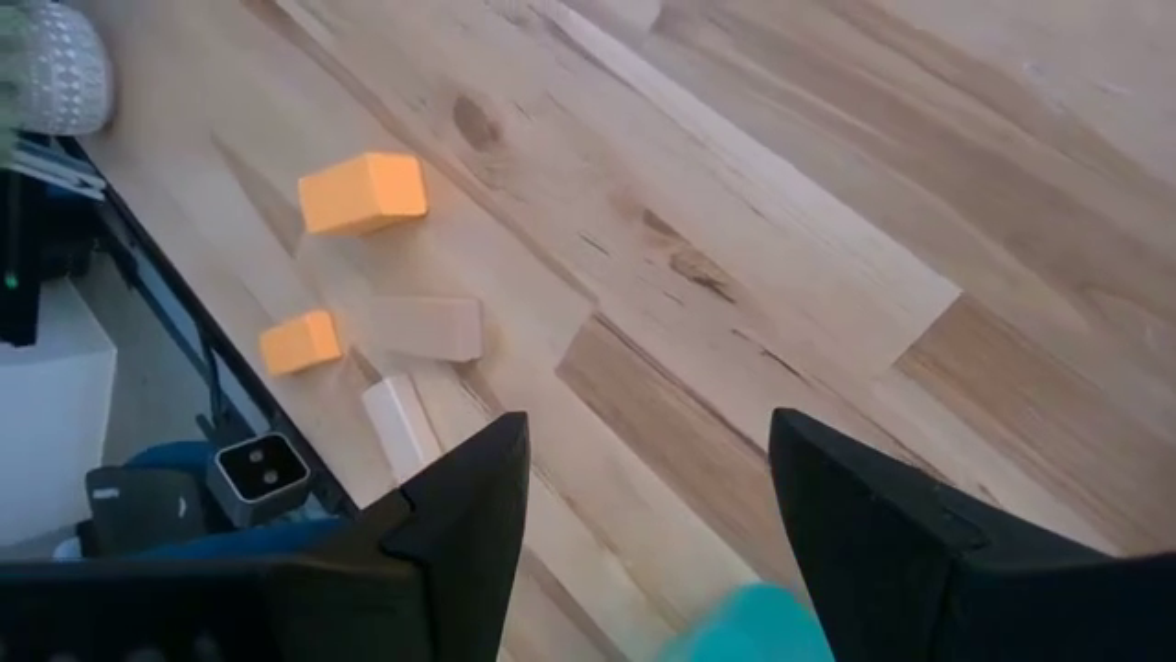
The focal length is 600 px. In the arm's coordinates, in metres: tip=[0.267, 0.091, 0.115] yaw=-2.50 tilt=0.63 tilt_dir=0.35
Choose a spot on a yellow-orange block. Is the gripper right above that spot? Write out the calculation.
Yellow-orange block: at (361, 195)
Going straight down, the gripper lands at: (832, 331)
Offset right in the image ~ -0.212 m
Offset up in the image ~ 0.050 m
Image right, in the arm's axes = (cos(yaw), sin(yaw)) = (cos(-2.50), sin(-2.50)) = (-0.801, -0.598)
Image up, in the arm's axes = (-sin(yaw), cos(yaw)) = (0.598, -0.801)
Move = offset right * image right + offset up * image up = -0.212 * (-0.801, -0.598) + 0.050 * (0.598, -0.801) = (0.200, 0.087) m
New position = tip + move = (0.267, 0.091) + (0.200, 0.087) = (0.467, 0.178) m
Distance to move = sqrt(0.200**2 + 0.087**2) = 0.218 m
Lined up (within 0.02 m)? 0.218 >= 0.02, so no
